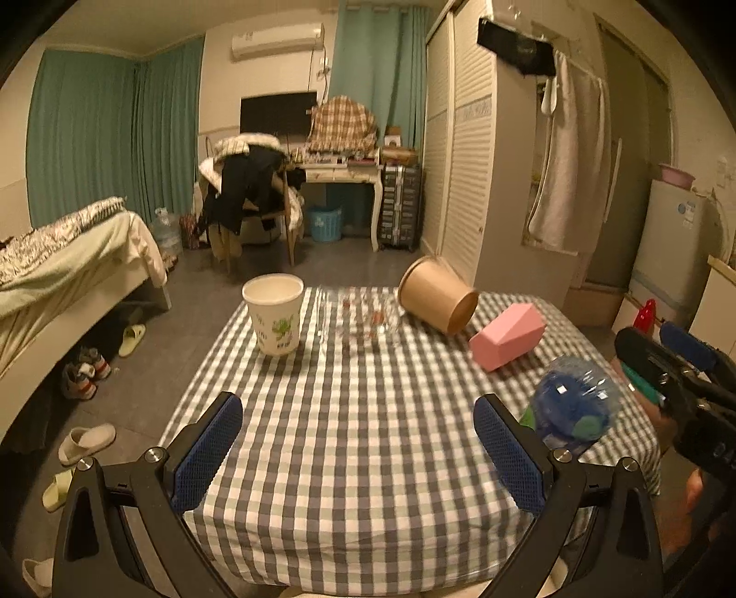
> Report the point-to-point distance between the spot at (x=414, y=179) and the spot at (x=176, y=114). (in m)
2.64 m
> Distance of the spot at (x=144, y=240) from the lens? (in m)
1.08 m
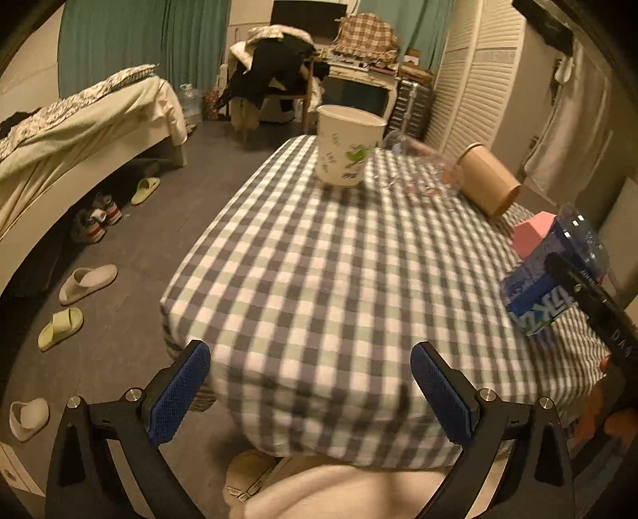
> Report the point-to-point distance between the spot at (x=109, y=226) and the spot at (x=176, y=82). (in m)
2.64 m
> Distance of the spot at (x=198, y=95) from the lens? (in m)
1.78 m
